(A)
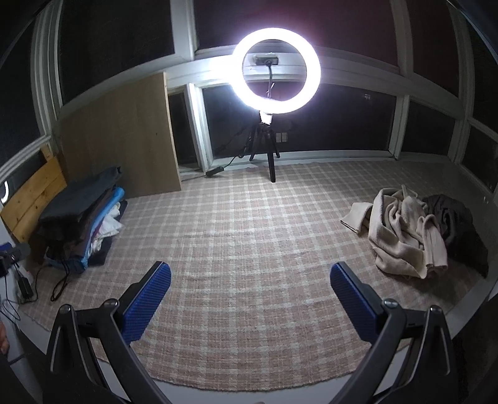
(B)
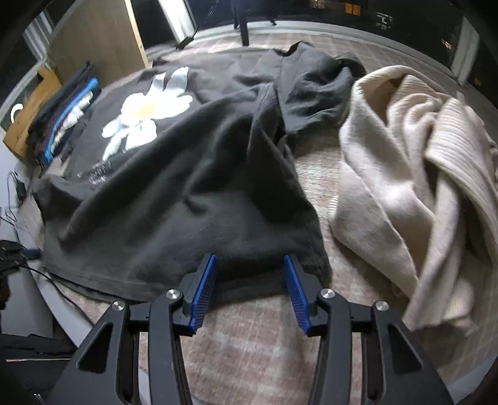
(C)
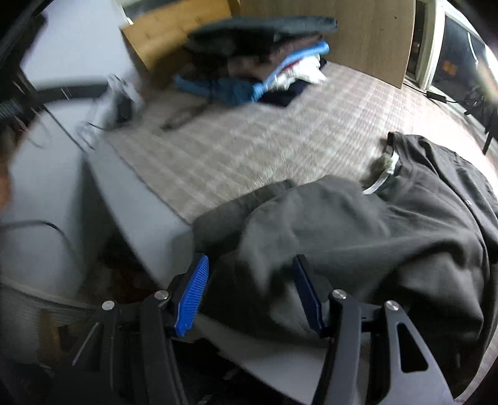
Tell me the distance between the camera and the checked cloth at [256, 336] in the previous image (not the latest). About 11.7cm
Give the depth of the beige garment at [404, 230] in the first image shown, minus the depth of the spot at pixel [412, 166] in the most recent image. 15.0cm
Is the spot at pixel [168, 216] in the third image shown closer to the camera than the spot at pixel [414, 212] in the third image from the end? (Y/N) Y
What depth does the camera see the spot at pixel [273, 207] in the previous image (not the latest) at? About 13.6cm
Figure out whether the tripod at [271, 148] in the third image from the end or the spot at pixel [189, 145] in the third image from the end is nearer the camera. The tripod at [271, 148] in the third image from the end
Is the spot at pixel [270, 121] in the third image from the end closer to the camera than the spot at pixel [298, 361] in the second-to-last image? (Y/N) N
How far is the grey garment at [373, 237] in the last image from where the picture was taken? About 13.9cm
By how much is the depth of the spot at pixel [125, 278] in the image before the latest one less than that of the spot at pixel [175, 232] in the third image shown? 8.0cm
